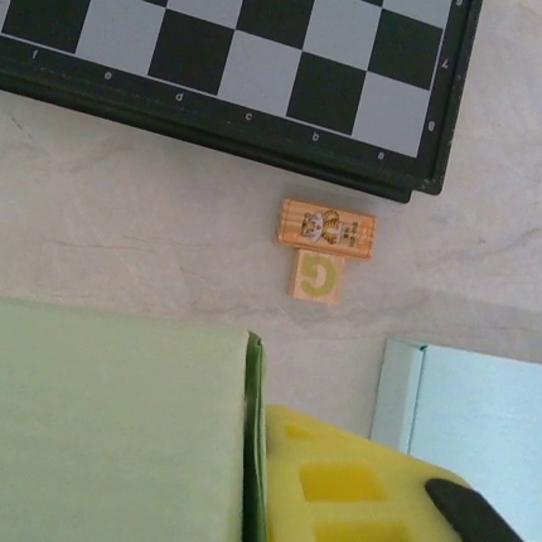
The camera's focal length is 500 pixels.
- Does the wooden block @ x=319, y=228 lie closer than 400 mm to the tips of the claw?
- yes
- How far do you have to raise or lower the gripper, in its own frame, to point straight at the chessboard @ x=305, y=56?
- 44 mm up
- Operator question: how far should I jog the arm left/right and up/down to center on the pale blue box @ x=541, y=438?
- 179 mm to the right, then 156 mm down
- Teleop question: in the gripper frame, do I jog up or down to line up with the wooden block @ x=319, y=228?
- down
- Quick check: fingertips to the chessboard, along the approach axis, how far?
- 232 mm
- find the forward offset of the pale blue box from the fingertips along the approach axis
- 140 mm
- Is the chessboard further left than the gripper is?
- no
